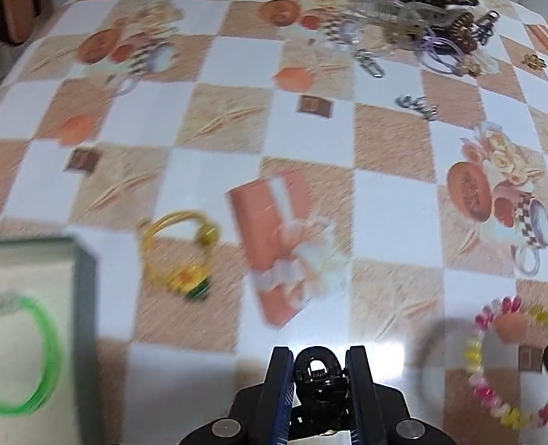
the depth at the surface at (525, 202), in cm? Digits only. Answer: 25.7
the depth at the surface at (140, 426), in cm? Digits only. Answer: 17.7
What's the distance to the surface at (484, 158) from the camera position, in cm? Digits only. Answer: 27.2
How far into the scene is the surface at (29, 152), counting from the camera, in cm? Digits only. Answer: 24.3
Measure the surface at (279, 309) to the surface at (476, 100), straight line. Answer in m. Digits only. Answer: 0.269
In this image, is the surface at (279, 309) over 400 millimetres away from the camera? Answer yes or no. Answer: No
